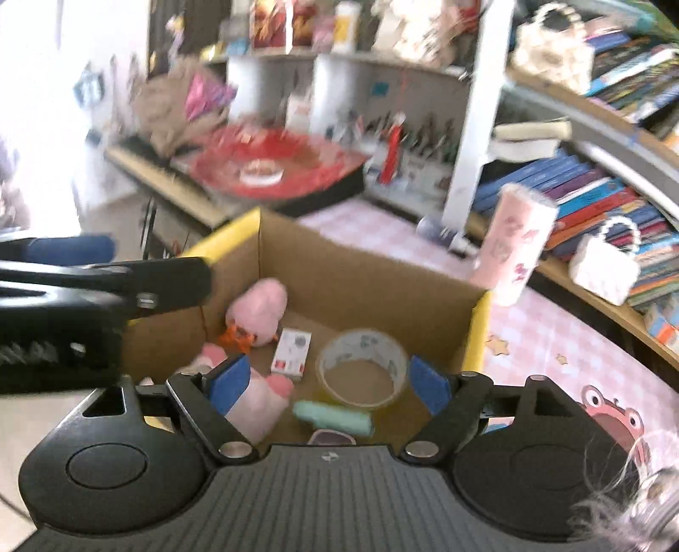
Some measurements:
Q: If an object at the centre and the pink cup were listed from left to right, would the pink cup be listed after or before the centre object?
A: after
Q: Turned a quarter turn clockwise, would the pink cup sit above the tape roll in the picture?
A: no
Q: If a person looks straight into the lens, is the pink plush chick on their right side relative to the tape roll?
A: yes
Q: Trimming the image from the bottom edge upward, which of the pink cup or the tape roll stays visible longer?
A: the pink cup
